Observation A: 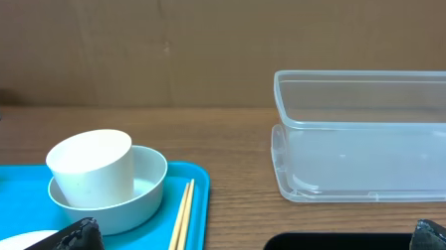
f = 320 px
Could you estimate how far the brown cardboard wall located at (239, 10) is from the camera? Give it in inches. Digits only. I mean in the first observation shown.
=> 21.9
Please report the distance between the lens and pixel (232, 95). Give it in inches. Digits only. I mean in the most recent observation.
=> 25.0
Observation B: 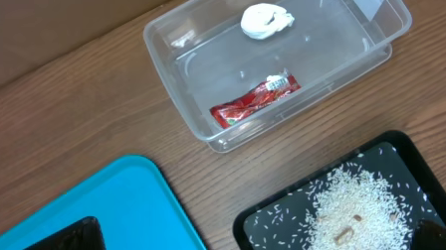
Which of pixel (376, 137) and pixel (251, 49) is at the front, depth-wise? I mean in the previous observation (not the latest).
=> pixel (376, 137)
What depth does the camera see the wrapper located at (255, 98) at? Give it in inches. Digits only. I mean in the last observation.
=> 19.0
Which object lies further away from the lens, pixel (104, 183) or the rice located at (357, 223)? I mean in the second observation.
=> pixel (104, 183)
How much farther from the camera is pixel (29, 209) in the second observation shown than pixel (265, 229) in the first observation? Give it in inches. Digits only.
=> 7.1
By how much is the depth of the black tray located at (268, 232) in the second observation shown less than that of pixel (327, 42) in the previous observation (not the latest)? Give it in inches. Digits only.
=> 4.4
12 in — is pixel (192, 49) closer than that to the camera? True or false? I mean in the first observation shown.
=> False.
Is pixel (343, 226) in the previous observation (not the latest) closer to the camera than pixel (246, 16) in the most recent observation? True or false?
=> True.
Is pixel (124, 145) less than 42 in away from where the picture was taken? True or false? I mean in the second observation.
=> True.
